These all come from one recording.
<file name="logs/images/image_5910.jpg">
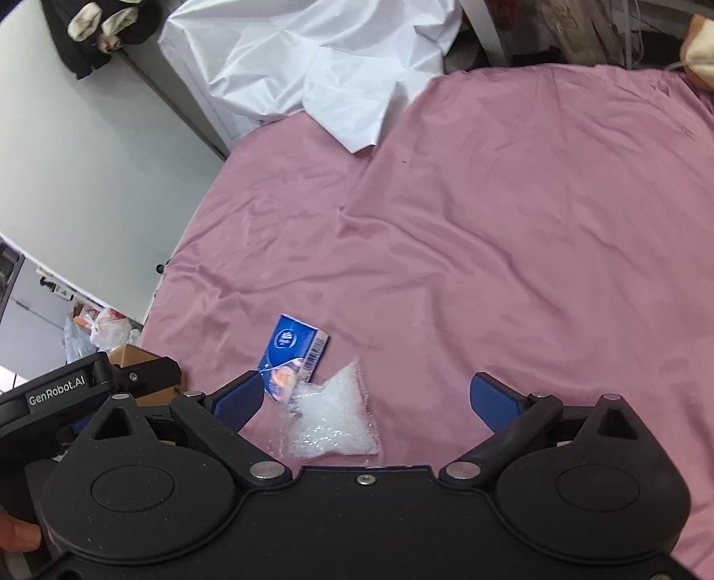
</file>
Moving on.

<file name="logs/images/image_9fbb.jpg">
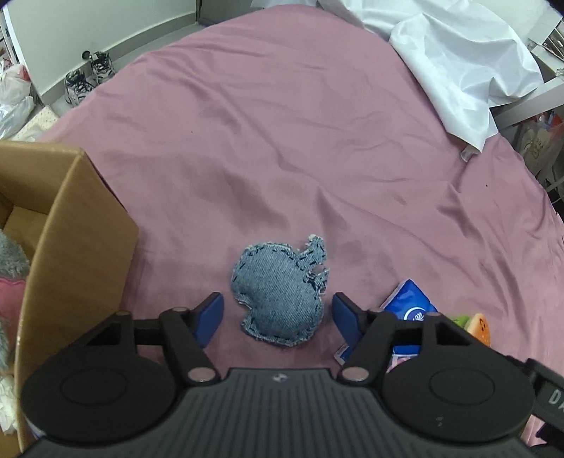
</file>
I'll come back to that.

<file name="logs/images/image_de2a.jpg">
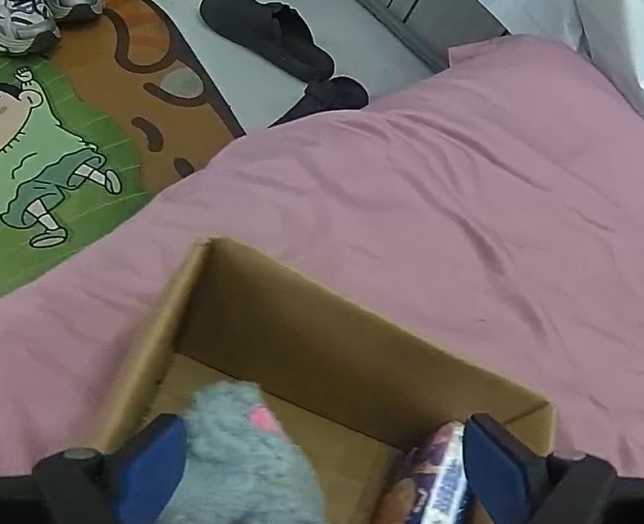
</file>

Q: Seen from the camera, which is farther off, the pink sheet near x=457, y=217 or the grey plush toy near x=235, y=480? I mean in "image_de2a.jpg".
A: the pink sheet
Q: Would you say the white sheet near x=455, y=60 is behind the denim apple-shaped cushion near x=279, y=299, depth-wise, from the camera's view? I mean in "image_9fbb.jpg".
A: yes
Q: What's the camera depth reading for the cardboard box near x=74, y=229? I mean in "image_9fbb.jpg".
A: 8.4 centimeters
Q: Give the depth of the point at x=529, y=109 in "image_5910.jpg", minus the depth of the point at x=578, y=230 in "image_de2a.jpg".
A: -14.9 centimeters
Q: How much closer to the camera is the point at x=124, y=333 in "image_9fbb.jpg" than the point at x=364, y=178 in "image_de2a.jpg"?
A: 31.2 centimeters
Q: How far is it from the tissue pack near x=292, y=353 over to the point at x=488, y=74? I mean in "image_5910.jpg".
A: 40.8 centimeters
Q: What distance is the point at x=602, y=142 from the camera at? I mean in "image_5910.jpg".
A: 24.5 centimeters
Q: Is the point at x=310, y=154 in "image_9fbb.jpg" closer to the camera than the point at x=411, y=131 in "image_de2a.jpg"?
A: yes
